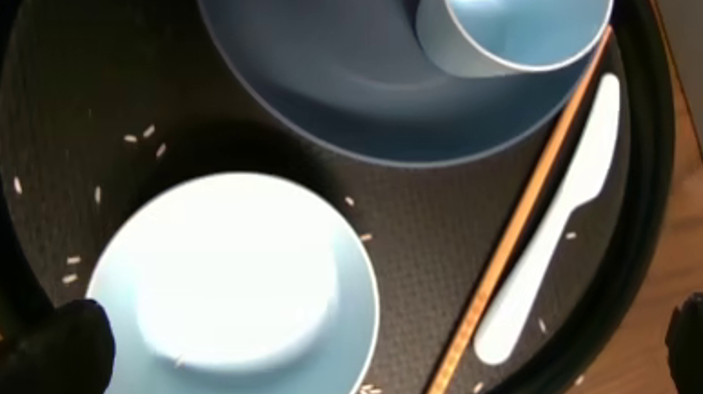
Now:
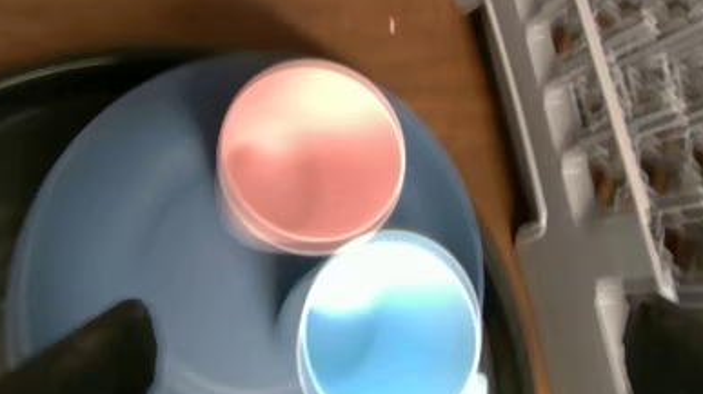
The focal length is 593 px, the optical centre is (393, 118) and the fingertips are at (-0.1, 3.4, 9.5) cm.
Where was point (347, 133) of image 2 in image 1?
out of view
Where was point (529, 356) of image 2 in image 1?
[663, 46]
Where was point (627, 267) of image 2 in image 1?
out of view
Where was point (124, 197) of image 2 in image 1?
out of view
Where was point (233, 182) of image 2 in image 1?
out of view
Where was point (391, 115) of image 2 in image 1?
out of view
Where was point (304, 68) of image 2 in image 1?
out of view
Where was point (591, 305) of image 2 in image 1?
out of view
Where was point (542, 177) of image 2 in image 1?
out of view
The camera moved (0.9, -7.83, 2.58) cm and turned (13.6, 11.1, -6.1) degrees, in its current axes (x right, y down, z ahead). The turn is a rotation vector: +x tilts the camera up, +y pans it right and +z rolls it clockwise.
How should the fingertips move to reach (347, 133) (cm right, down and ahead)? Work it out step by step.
Same point in image 1: out of view, so can't triangulate
Depth ≈ 25.5 cm
Right of the camera = (x - centre x) · depth / focal length = (347 - 393) · 25.5 / 593 = -2.0 cm
Down from the camera = (y - centre y) · depth / focal length = (133 - 118) · 25.5 / 593 = 0.6 cm
Offset = (right, down, depth) - fingertips = (-2.0, 0.6, 25.5) - (-0.1, 3.4, 9.5) = (-1.9, -2.8, 16.0) cm
Between the fingers? no
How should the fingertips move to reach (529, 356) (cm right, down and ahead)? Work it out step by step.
Same point in image 1: (663, 46)
Lens distortion: small
With the camera's turn undone = (663, 46) rotated by (-13.6, -11.1, 6.1) degrees = (533, 209)
Shift in y = 209 - 356 = -147 px
Pixels from centre = 209 - 118 = 91 px
Depth = (focal length · move down - pixels from centre · move ahead) / shift = (593 · (-7.83) - 91 · 2.58) / (-147) = (-4643.19 - 234.78) / (-147) = -4877.97 / (-147) = 33.2 cm
Right of the camera = (x - centre x) · depth / focal length = (529 - 393) · 33.2 / 593 = 7.6 cm
Down from the camera = (y - centre y) · depth / focal length = (356 - 118) · 33.2 / 593 = 13.3 cm
Offset = (right, down, depth) - fingertips = (7.6, 13.3, 33.2) - (-0.1, 3.4, 9.5) = (7.7, 9.9, 23.7) cm
Between the fingers? no
